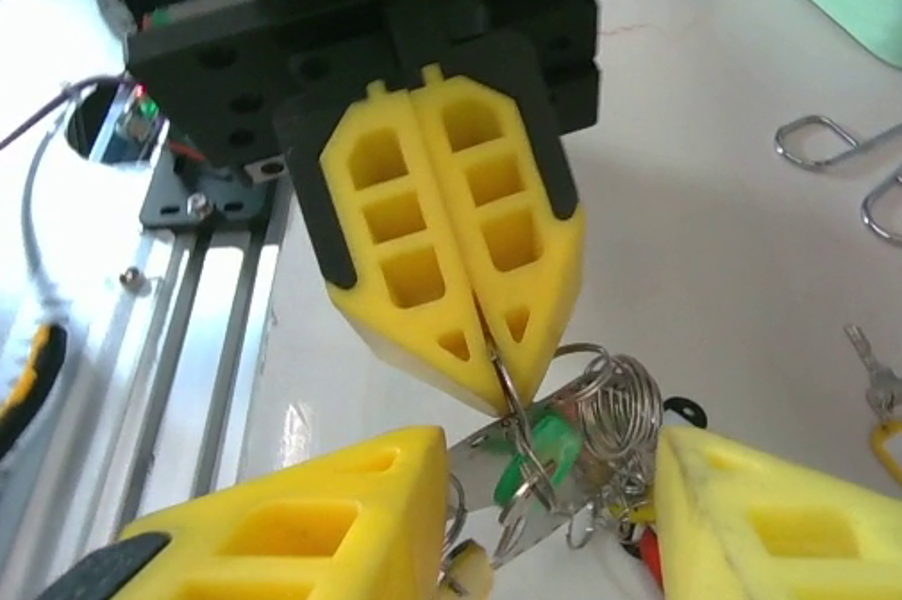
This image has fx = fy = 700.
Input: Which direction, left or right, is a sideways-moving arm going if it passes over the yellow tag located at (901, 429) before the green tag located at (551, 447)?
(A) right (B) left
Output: B
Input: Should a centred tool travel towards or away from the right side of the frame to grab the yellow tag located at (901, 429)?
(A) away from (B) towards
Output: B
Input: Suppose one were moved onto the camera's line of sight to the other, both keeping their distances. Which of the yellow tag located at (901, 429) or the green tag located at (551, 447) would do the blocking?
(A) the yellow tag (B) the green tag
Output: B
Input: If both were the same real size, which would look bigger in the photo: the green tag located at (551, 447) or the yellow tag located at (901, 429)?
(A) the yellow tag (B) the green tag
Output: B
